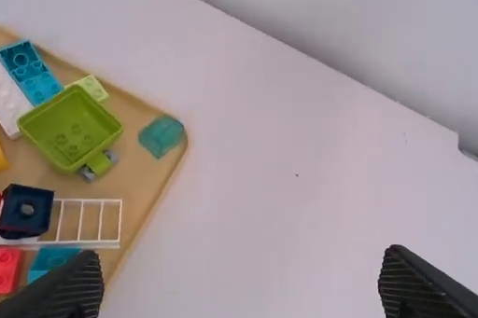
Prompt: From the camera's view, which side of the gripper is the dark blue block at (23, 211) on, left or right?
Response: left

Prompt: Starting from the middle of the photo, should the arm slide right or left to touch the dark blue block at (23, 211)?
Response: left

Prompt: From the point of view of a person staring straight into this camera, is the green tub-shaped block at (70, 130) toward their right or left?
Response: right

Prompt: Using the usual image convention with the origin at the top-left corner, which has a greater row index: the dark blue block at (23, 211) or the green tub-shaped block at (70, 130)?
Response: the dark blue block

